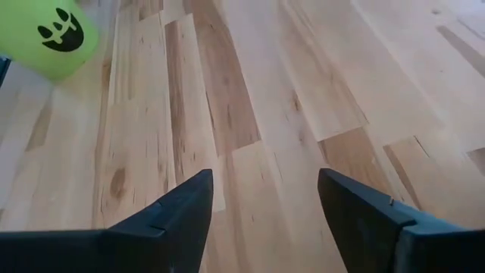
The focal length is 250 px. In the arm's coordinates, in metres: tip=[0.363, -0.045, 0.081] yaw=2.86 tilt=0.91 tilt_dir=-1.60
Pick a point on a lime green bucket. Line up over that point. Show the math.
Lime green bucket: pixel (48, 30)
Where the gripper would land: (297, 217)
Error right in the image ≈ -0.283 m
Error up in the image ≈ 0.230 m
Image right, in the arm's axes = (cos(yaw), sin(yaw)) = (cos(2.86), sin(2.86)) = (-0.961, 0.278)
Image up, in the arm's axes = (-sin(yaw), cos(yaw)) = (-0.278, -0.961)
Move = error right × image right + error up × image up = -0.283 × (-0.961, 0.278) + 0.230 × (-0.278, -0.961) = (0.208, -0.300) m
New position = tip + move = (0.363, -0.045) + (0.208, -0.300) = (0.571, -0.345) m
Length of the move = √(0.208² + (-0.300)²) = 0.365 m
Lined up to begin with (within 0.02 m)? 0.365 ≥ 0.02, so no
